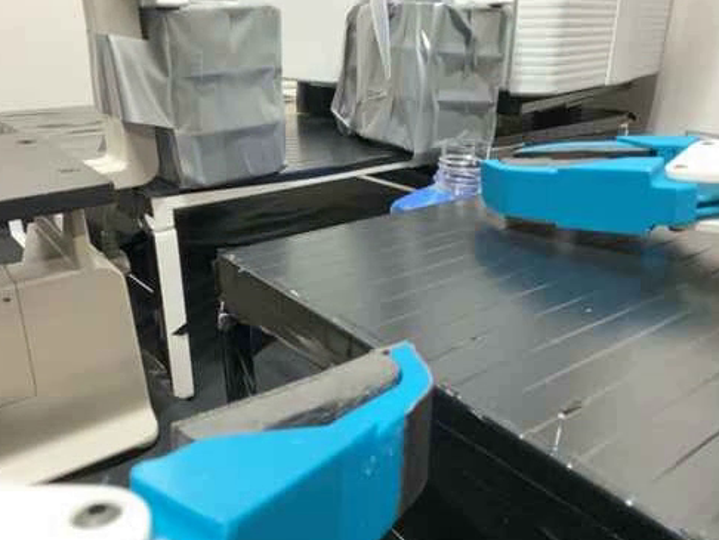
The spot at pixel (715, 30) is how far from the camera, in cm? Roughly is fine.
Around 70 cm

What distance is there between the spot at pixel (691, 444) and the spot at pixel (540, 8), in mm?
Around 437 mm

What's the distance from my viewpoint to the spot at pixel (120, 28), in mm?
Around 378 mm

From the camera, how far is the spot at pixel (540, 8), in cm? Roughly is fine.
Around 53 cm

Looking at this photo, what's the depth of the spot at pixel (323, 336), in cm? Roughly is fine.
Around 25 cm

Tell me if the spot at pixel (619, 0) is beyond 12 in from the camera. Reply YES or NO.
YES

